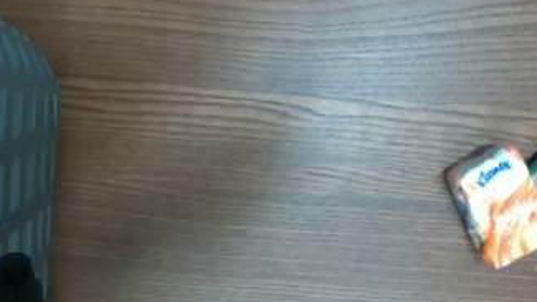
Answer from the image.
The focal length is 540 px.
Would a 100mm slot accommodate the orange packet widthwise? Yes.
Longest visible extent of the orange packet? About 79mm.
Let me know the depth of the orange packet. About 375mm.
